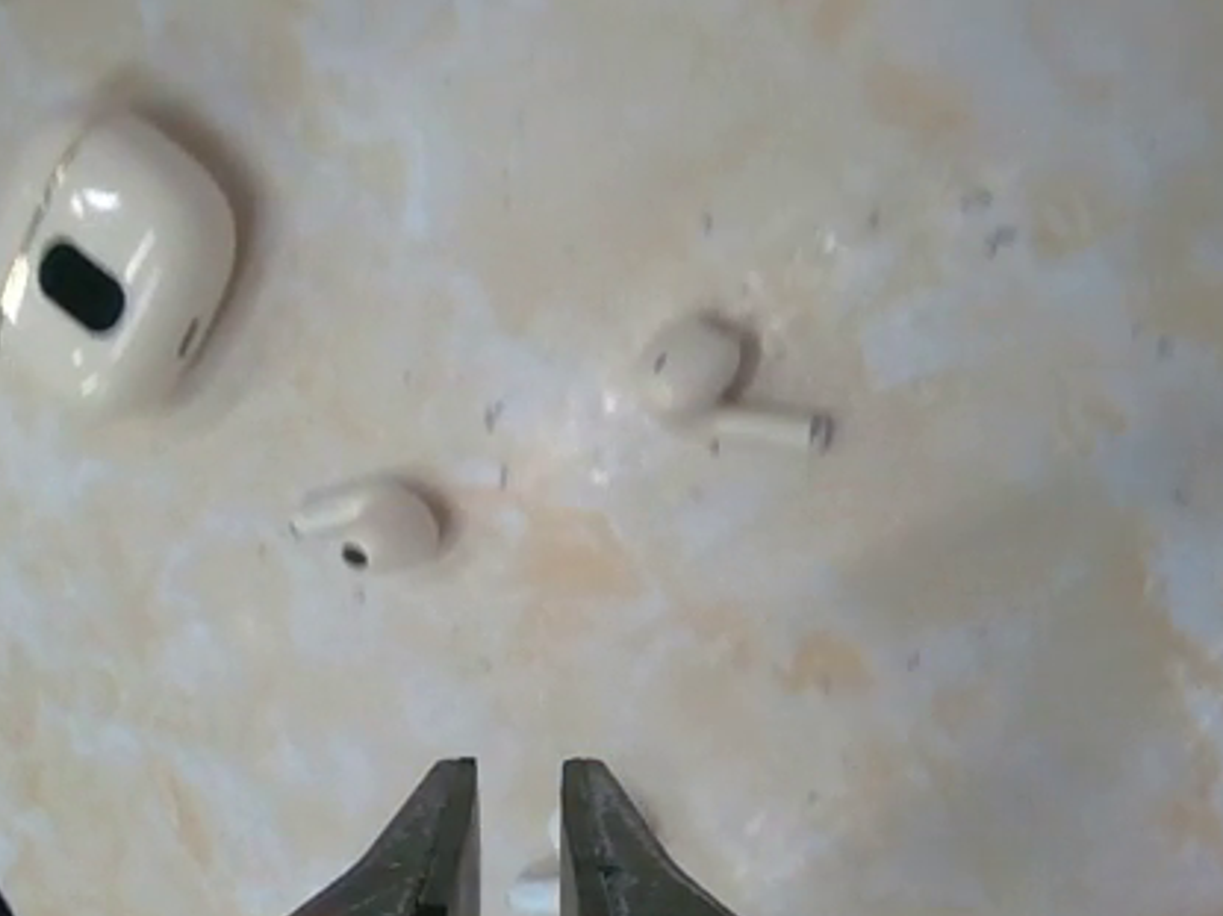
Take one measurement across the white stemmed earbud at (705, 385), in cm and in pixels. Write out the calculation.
Physical size ≈ 2.6 cm
Endpoints: (656, 340), (773, 447)
Apparent size = √((773 - 656)² + (447 - 340)²) = 159 px
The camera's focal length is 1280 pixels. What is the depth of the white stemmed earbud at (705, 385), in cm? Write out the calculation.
Distance from the camera = focal length × physical size / apparent size = 1280 × 2.6 / 159 = 20.9 cm
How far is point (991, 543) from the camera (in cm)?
20.1
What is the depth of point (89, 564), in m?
0.272
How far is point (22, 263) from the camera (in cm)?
22.8
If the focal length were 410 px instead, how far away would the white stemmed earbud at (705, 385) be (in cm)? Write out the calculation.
Distance from the camera = focal length × physical size / apparent size = 410 × 2.6 / 159 = 6.7 cm
